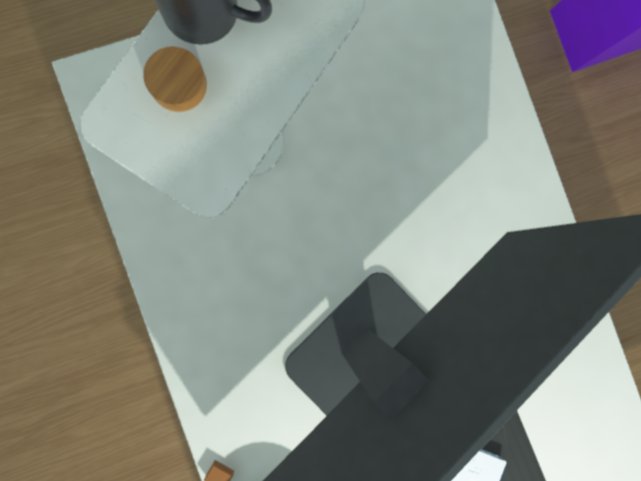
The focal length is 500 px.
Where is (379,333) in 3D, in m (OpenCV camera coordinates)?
(0.092, 0.144, 0.773)

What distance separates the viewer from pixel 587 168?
159.5cm

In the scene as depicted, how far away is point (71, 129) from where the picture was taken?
1475 millimetres

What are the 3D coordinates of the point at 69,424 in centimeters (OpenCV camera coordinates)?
(-71.5, 52.3, 144.0)

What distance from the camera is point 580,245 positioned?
48.5cm

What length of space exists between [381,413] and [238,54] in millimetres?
391

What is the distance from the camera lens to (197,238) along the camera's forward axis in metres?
0.768

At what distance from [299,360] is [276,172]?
29.0cm

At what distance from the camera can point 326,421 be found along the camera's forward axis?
0.657 meters

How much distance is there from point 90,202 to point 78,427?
0.644 metres

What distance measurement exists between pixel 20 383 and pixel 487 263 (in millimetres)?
1375

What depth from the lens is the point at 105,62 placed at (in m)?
0.769

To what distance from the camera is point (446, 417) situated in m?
0.422

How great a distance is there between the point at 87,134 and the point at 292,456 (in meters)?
0.457

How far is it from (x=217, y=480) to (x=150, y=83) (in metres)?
0.571

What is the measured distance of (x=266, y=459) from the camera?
76.2 cm

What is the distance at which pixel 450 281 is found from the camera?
0.796 m

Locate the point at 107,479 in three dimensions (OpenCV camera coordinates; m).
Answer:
(-0.607, 0.682, 1.442)
